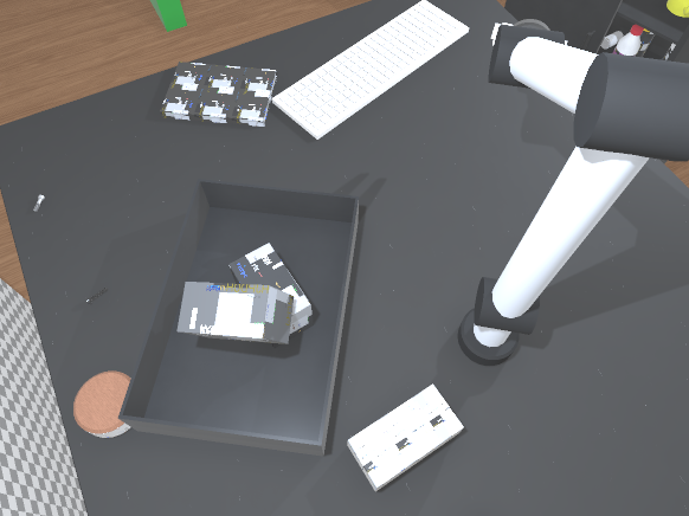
The can at (102, 404) appears at a camera distance of 75.9 centimeters.
Seen from the camera, the book at (219, 94) lies at a depth of 106.4 centimeters.
Measured from the camera, the box at (404, 437) is 73.1 centimeters away.
